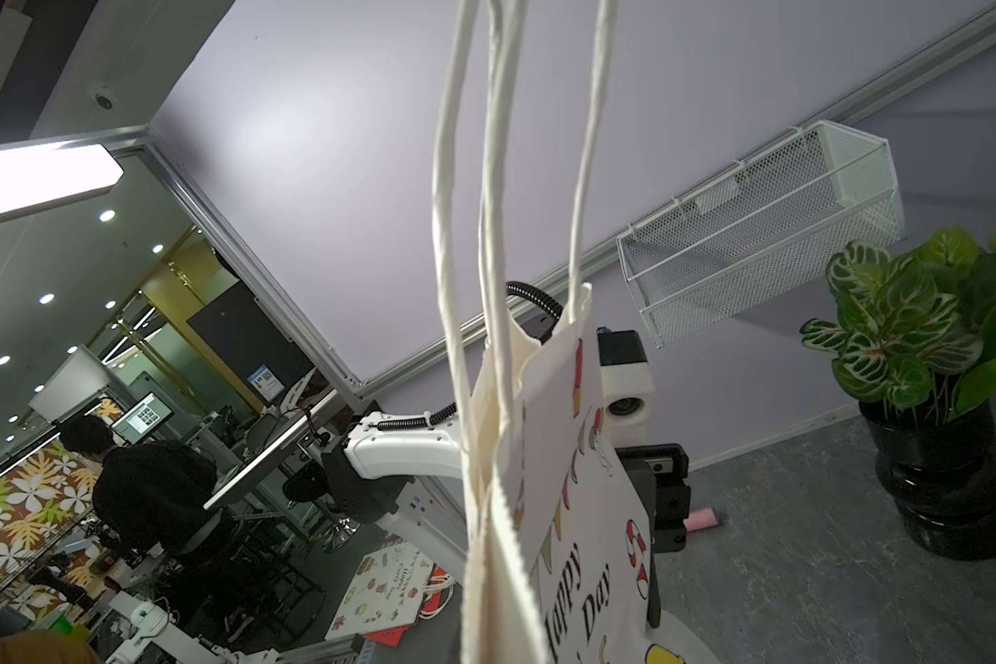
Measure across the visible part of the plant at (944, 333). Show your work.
Physical span ≈ 14.7 cm
Edges: (928, 240), (958, 415)
Apparent span = √((958 - 928)² + (415 - 240)²) = 178 px
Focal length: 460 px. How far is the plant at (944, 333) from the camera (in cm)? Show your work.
Distance = focal length × physical span / apparent span = 460 × 14.7 / 178 = 38.0 cm
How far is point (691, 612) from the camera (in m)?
0.604
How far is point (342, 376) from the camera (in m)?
0.899
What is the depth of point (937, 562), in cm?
48.6
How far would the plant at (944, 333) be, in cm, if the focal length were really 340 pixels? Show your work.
Distance = focal length × physical span / apparent span = 340 × 14.7 / 178 = 28.1 cm
